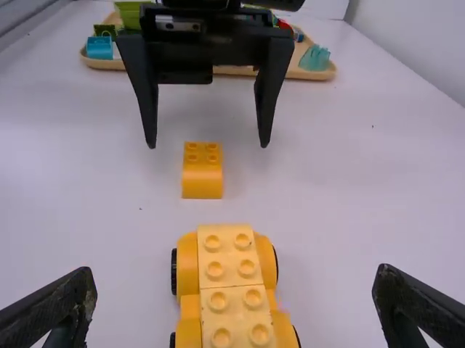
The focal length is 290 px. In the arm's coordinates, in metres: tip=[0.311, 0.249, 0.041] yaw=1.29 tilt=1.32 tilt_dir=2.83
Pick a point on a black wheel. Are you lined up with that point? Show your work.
Black wheel: pixel (175, 250)
Spot straight below the gripper: (225, 329)
Gap right in the image ≈ -0.028 m
Gap up in the image ≈ 0.047 m
Image right, in the arm's axes = (cos(yaw), sin(yaw)) = (cos(1.29), sin(1.29)) = (0.277, 0.961)
Image up, in the arm's axes = (-sin(yaw), cos(yaw)) = (-0.961, 0.277)
Move = gap right * image right + gap up * image up = -0.028 * (0.277, 0.961) + 0.047 * (-0.961, 0.277) = (-0.053, -0.014) m
Goal = tip + move = (0.311, 0.249) + (-0.053, -0.014) = (0.258, 0.235) m
Length of the move = sqrt((-0.053)^2 + (-0.014)^2) = 0.055 m
Lined up (within 0.02 m)? 0.055 >= 0.02, so no
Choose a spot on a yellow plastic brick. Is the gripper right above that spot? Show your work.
Yellow plastic brick: pixel (202, 164)
Spot straight below the gripper: (225, 329)
Gap right in the image ≈ -0.020 m
Gap up in the image ≈ 0.131 m
Image right, in the arm's axes = (cos(yaw), sin(yaw)) = (cos(1.29), sin(1.29)) = (0.277, 0.961)
Image up, in the arm's axes = (-sin(yaw), cos(yaw)) = (-0.961, 0.277)
Move = gap right * image right + gap up * image up = -0.020 * (0.277, 0.961) + 0.131 * (-0.961, 0.277) = (-0.131, 0.017) m
Goal = tip + move = (0.311, 0.249) + (-0.131, 0.017) = (0.180, 0.266) m
Length of the move = sqrt((-0.131)^2 + 0.017^2) = 0.132 m
Lined up (within 0.02 m)? 0.132 >= 0.02, so no
